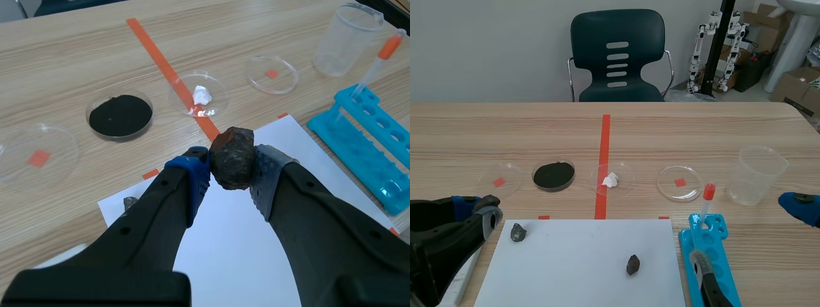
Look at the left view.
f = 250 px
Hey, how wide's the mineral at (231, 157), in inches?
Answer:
Just about 0.9 inches.
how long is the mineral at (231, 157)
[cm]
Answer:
My estimate is 3.4 centimeters.
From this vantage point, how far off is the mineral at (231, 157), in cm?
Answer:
It's roughly 12.6 centimeters from the lens.
